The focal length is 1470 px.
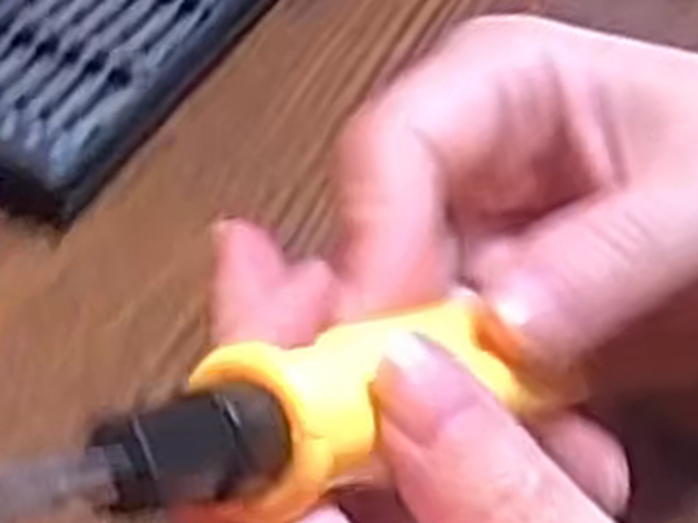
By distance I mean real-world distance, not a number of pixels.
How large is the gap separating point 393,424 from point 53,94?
19.4cm

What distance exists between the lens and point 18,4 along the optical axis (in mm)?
365

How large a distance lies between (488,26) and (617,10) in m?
0.185

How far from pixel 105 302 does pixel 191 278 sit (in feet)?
0.067

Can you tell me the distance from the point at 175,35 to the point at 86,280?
7.6 cm

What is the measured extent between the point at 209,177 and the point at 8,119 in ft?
0.161

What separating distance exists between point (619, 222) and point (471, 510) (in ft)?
0.204

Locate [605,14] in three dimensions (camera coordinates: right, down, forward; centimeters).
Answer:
(7.3, -7.0, 42.7)

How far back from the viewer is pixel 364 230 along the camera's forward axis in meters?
0.210

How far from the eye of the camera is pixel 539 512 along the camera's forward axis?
0.565 feet

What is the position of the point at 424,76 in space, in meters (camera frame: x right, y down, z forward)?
(0.012, -0.029, 0.236)

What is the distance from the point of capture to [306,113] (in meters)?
0.370

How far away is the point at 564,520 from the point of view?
17.2 cm

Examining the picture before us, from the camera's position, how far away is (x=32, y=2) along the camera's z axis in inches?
14.45

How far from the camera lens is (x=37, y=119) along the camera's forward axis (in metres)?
0.336

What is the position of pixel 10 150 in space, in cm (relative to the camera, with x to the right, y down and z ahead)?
(-7.7, -2.5, 32.9)

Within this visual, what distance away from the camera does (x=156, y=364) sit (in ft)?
1.000

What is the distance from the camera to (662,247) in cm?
21.8
